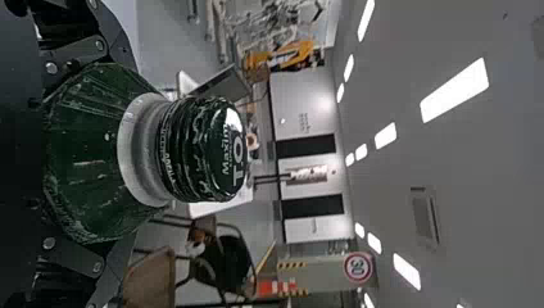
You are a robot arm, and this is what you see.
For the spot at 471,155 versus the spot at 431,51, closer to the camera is the spot at 471,155.
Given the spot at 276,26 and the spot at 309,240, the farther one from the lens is the spot at 309,240.
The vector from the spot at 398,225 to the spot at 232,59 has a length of 3.96 m.
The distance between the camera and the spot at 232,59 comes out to 4.79 m.
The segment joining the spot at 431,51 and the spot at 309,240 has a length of 5.70 m.
